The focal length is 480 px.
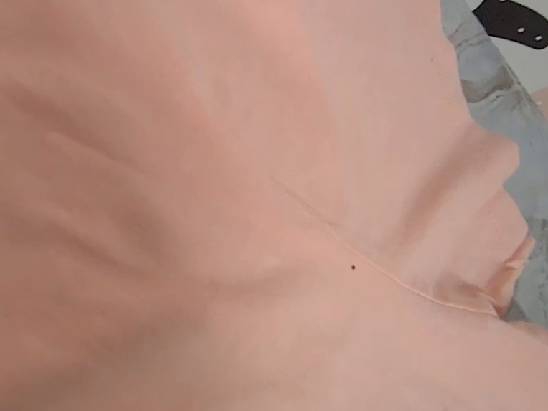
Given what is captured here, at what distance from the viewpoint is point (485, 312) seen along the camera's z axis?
259 mm

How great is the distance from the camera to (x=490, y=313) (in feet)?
0.858

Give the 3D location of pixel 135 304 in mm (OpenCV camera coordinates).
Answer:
(-37, 26, 128)

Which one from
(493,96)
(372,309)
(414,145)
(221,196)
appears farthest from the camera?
(493,96)

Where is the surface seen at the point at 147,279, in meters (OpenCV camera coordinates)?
(-0.035, 0.020, 0.132)

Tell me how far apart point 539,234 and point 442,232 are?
0.355ft

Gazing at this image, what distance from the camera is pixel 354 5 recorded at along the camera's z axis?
24.2 centimetres

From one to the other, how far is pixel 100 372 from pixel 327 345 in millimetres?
88

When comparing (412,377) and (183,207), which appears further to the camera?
(412,377)

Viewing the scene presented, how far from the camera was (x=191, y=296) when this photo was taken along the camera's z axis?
142 mm

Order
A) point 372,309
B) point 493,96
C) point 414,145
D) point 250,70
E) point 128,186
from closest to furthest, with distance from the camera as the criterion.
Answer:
point 128,186, point 250,70, point 372,309, point 414,145, point 493,96

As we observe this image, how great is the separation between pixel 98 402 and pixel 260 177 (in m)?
0.088

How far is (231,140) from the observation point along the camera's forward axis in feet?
0.540

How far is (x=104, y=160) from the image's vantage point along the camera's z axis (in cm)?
12.8

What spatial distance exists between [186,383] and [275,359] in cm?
3.5

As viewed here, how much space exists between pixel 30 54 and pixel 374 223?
14.5 cm

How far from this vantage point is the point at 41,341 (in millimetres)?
106

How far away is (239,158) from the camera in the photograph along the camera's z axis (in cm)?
16.6

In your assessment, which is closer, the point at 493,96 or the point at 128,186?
the point at 128,186

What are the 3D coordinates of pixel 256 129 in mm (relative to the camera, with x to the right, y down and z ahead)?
(-8, -24, 176)

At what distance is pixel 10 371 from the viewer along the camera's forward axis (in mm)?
99

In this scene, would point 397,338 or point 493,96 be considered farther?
point 493,96

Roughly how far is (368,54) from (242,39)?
8.1cm
